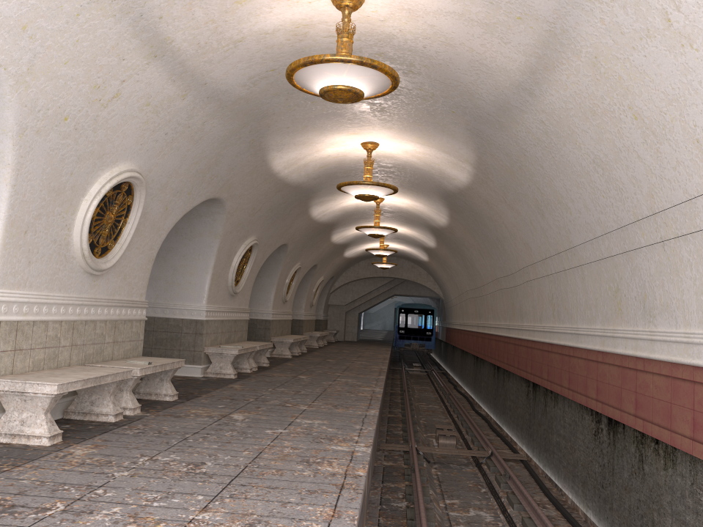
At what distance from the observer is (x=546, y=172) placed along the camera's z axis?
7570mm

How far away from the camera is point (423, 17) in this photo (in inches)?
234

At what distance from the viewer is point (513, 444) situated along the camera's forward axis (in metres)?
12.3

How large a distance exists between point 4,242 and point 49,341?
1.27 meters

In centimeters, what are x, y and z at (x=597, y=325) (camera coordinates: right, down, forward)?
(280, 71, 744)

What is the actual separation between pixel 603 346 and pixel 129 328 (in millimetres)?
5592

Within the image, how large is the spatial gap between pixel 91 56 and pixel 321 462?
12.3ft

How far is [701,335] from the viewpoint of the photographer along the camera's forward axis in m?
4.87

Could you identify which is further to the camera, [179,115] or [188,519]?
[179,115]

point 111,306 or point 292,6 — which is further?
point 111,306

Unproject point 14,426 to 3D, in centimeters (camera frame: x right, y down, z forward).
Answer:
(-274, 133, 528)

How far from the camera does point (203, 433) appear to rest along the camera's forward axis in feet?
20.2

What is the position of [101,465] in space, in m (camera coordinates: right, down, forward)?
(-1.82, 1.47, 4.73)

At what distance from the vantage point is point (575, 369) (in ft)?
27.2

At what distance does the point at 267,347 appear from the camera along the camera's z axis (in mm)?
13829

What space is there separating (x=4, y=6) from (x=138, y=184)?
3.06 metres

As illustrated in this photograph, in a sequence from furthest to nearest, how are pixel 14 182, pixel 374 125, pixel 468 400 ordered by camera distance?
1. pixel 468 400
2. pixel 374 125
3. pixel 14 182

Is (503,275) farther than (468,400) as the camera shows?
No

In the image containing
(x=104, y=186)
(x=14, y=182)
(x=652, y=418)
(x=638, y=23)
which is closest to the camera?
(x=638, y=23)

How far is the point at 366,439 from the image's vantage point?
251 inches

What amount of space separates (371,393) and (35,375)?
557 centimetres

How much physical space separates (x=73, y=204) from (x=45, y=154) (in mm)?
837

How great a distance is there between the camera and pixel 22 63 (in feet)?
15.2
